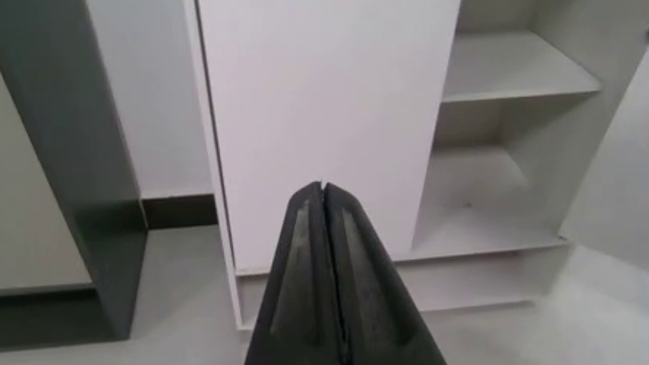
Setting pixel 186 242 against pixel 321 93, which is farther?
pixel 186 242

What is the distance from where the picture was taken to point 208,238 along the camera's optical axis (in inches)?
27.94

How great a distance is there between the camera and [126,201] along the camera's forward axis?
63.2 cm

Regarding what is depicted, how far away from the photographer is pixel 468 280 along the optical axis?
2.133ft

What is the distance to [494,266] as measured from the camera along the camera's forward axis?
668mm

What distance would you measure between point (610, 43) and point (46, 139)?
54.0 centimetres

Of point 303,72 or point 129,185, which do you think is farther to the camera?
point 129,185

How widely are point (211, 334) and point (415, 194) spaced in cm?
30.6

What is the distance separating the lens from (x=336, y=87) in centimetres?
41.4

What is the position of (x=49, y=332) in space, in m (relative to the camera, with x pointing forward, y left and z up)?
(0.539, 0.332, -0.179)

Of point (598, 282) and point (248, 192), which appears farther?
point (598, 282)

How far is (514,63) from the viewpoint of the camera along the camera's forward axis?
56.5 cm

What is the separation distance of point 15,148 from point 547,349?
0.625 m

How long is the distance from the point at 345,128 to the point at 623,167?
292 millimetres

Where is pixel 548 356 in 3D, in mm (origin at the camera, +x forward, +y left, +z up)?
(594, -272, -213)

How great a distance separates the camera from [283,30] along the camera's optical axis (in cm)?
37.8

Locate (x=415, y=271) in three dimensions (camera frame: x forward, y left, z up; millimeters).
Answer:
(656, -121, -121)

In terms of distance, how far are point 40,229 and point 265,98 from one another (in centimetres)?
25.9

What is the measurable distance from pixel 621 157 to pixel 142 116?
0.557 metres

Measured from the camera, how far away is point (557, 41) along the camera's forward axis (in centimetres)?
59.0

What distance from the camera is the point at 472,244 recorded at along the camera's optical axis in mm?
579
